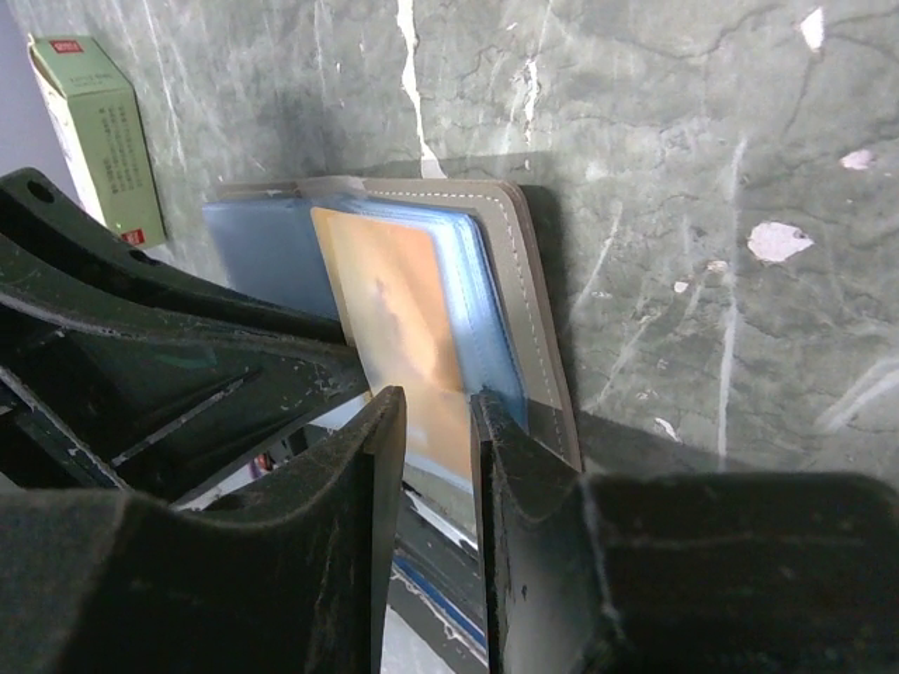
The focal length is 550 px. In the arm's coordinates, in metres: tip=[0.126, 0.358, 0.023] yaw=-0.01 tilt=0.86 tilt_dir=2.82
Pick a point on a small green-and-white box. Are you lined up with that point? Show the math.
Small green-and-white box: at (106, 134)
Where the gripper would land if it went straight down: (459, 388)
Gap right in the image ≈ -0.265 m
Gap up in the image ≈ 0.011 m
Image right, in the arm's axes = (cos(yaw), sin(yaw)) = (cos(-0.01), sin(-0.01)) = (1.000, -0.010)
Image up, in the arm's axes = (-sin(yaw), cos(yaw)) = (0.010, 1.000)
Move = gap right × image right + gap up × image up = -0.265 × (1.000, -0.010) + 0.011 × (0.010, 1.000) = (-0.265, 0.014) m
Target = tip + move = (0.126, 0.358) + (-0.265, 0.014) = (-0.139, 0.372) m
Distance to move = √((-0.265)² + 0.014²) = 0.265 m
Lined up (within 0.02 m)? 0.265 ≥ 0.02, so no
